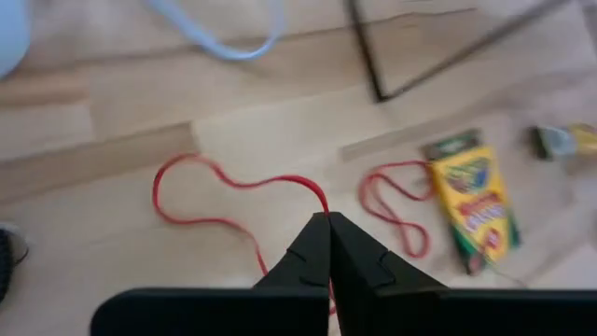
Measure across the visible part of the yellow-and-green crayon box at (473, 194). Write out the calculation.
Physical size ≈ 11.4 cm
Opposite edges: (453, 136), (497, 260)
Size in the image = √((497 − 453)² + (260 − 136)²) = 132 px
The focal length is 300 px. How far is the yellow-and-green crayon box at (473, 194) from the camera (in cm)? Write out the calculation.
Distance from the camera = focal length × physical size ÷ size in the image = 300 × 11.4 ÷ 132 = 25.9 cm
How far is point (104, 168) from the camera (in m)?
0.173
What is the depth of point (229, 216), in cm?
19.5
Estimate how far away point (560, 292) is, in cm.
3.6
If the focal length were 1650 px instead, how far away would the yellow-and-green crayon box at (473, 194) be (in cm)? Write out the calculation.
Distance from the camera = focal length × physical size ÷ size in the image = 1650 × 11.4 ÷ 132 = 142.5 cm
